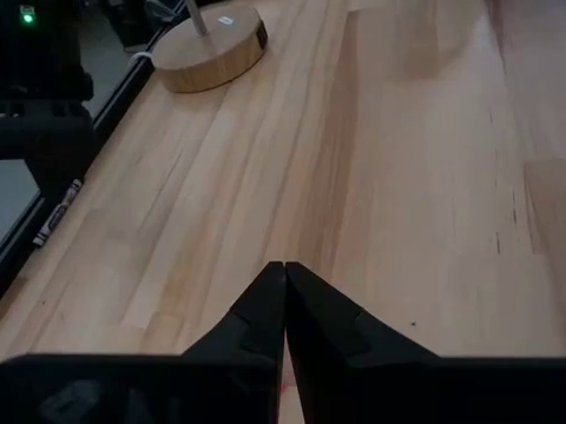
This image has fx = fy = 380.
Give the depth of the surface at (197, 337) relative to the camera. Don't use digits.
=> Twenty-three centimetres
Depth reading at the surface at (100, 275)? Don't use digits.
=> Twenty-nine centimetres
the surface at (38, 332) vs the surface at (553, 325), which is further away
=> The surface at (38, 332)
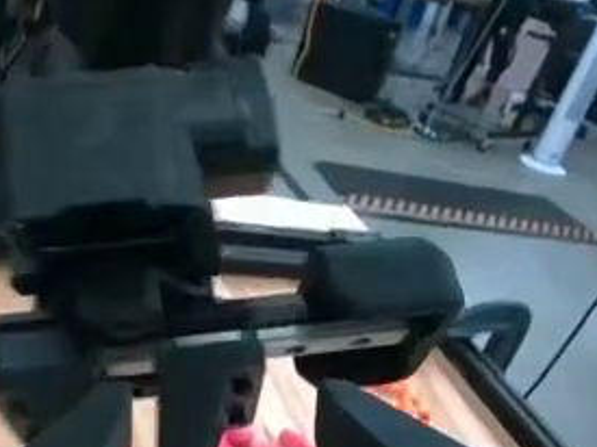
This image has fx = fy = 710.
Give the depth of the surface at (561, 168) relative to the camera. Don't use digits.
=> Four hundred sixty-three centimetres
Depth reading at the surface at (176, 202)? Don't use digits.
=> Sixteen centimetres
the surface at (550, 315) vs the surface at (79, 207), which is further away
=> The surface at (550, 315)
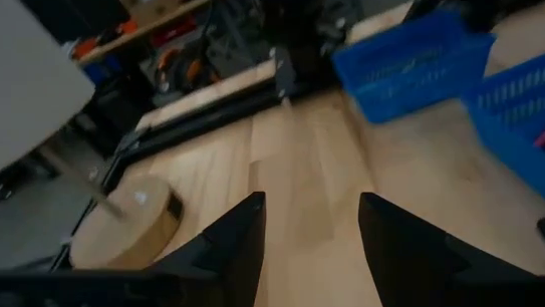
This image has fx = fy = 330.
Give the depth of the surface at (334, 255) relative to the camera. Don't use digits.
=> Twenty-seven centimetres
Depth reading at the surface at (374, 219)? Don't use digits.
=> Nine centimetres
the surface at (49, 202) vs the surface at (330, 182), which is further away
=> The surface at (49, 202)
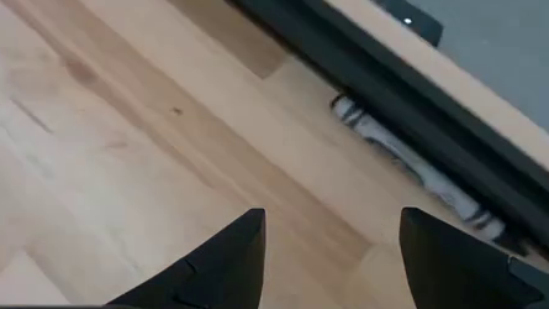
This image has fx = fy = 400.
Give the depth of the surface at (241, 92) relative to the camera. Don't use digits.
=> Seventeen centimetres
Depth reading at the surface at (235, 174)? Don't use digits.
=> Sixteen centimetres
